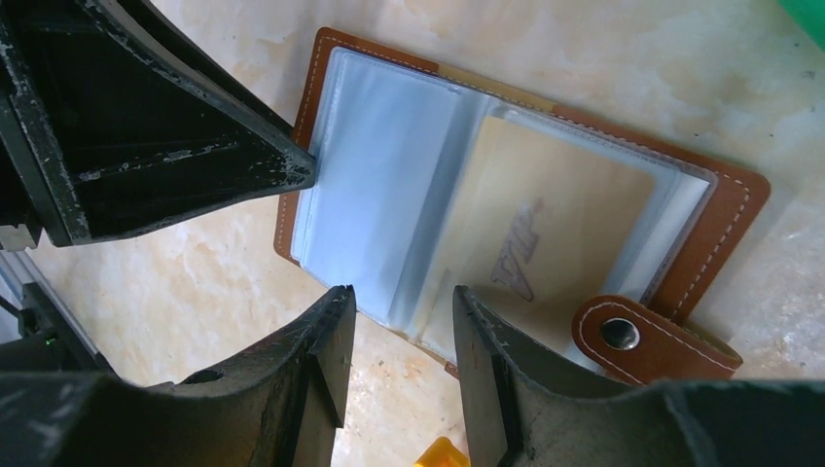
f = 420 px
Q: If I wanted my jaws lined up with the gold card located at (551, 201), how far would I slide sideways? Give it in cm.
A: right: 4.8
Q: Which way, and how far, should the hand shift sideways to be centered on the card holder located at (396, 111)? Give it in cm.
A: left: 0.2
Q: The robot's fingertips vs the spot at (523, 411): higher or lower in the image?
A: higher
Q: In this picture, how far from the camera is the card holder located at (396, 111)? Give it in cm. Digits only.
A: 15.1
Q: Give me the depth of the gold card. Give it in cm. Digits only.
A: 13.2
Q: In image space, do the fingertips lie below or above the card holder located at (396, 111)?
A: below
